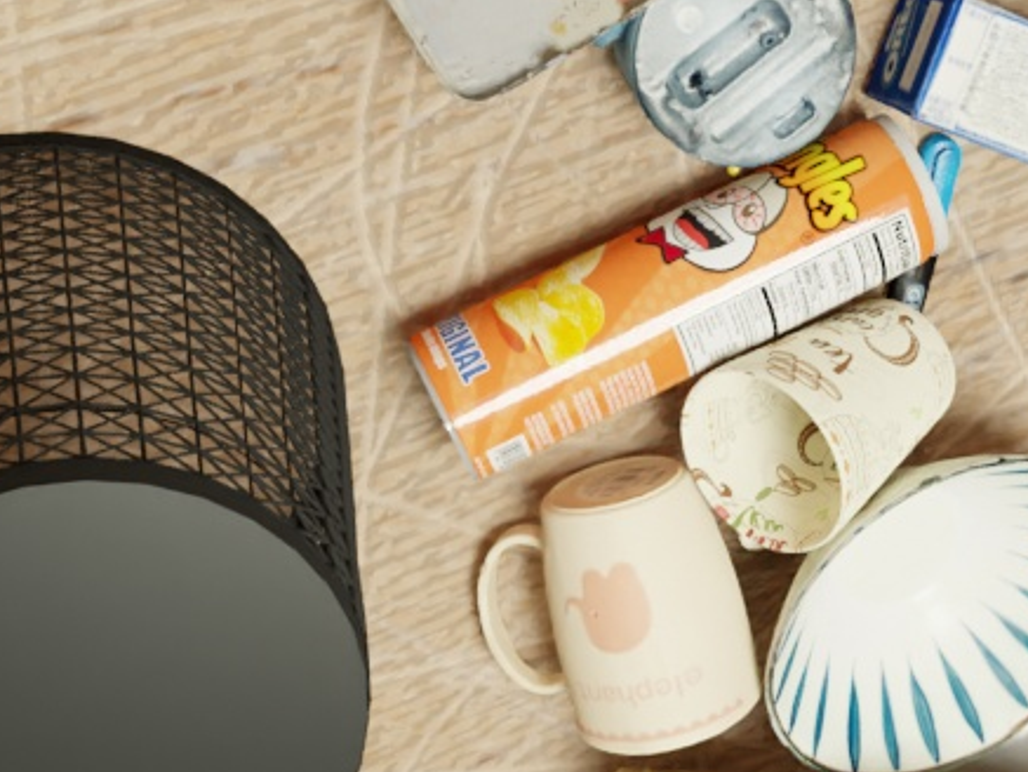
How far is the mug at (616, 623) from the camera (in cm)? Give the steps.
Edges: (620, 457), (620, 756)
Actual size across the line of sight ≈ 12.5 cm
Apparent size = 756 - 457 = 299 px
Focal length ≈ 2160 px
Distance from the camera = focal length × actual size / apparent size = 2160 × 12.5 / 299 = 90.3 cm
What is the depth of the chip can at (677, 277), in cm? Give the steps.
Edges: (434, 406), (926, 167)
Actual size across the line of sight ≈ 21.8 cm
Apparent size = √((926 - 434)² + (406 - 167)²) = 547 px
Distance from the camera = focal length × actual size / apparent size = 2160 × 21.8 / 547 = 86.1 cm
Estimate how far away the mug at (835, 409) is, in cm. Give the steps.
Edges: (700, 493), (955, 365)
Actual size across the line of sight ≈ 11.9 cm
Apparent size = √((955 - 700)² + (493 - 365)²) = 285 px
Distance from the camera = focal length × actual size / apparent size = 2160 × 11.9 / 285 = 90.2 cm
